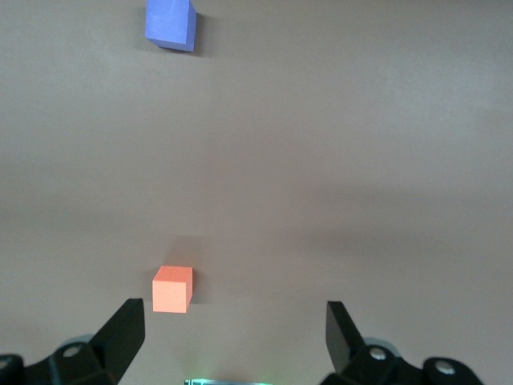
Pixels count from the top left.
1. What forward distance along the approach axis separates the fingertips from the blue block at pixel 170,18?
0.311 m
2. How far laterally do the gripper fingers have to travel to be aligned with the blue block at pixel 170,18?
0.112 m left
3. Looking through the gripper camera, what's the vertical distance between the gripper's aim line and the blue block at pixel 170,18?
0.277 m up
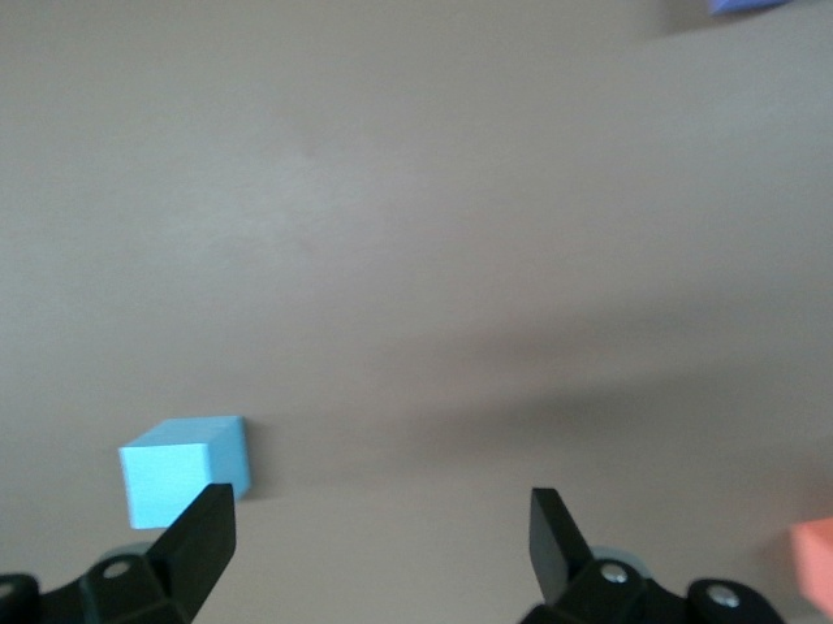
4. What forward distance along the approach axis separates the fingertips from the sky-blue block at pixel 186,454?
0.172 m
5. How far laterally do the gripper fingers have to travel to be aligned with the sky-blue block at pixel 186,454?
0.146 m left
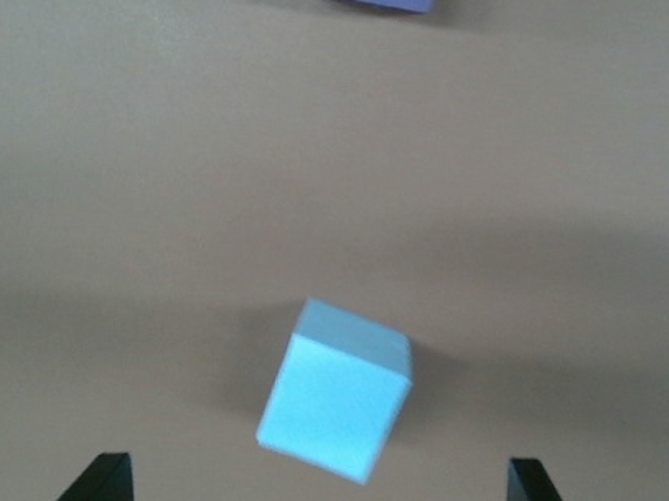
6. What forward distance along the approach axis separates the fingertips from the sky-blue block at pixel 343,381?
0.142 m
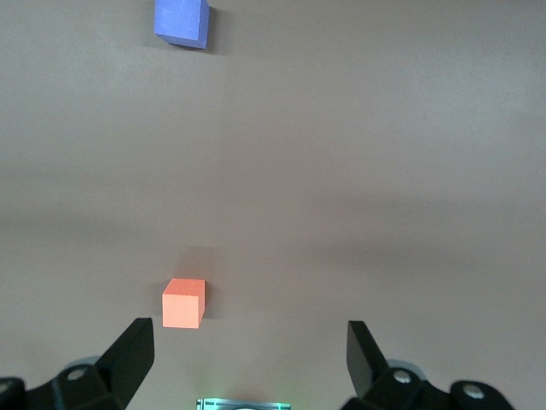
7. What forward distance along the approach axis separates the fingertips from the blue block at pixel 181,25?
0.310 m
